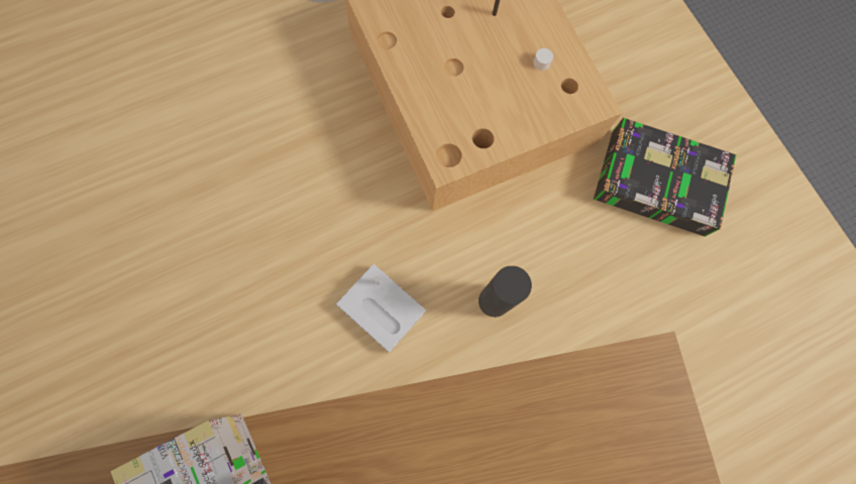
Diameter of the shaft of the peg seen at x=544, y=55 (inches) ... 0.6 inches
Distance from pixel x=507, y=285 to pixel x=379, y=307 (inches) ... 4.8 inches
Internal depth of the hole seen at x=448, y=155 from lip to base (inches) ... 0.3 inches
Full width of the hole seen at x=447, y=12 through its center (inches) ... 0.5 inches
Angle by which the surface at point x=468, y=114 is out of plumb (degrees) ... 90 deg
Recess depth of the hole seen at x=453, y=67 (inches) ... 0.2 inches
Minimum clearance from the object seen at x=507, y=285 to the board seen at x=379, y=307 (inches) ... 1.9 inches
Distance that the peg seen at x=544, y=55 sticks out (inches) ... 0.4 inches
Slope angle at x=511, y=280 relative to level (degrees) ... 0 deg
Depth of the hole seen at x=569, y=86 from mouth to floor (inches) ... 0.6 inches
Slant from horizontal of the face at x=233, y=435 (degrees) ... 90 deg
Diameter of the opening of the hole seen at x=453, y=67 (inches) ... 0.7 inches
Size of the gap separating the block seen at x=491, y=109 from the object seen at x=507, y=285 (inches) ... 3.3 inches
